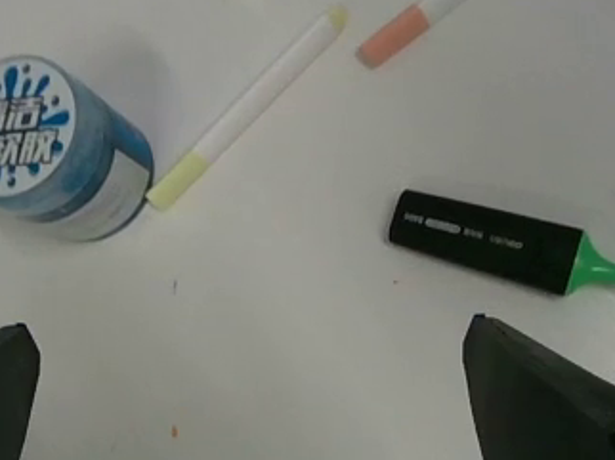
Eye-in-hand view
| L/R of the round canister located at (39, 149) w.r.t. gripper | left |
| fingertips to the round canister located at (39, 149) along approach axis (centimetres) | 14.1 |
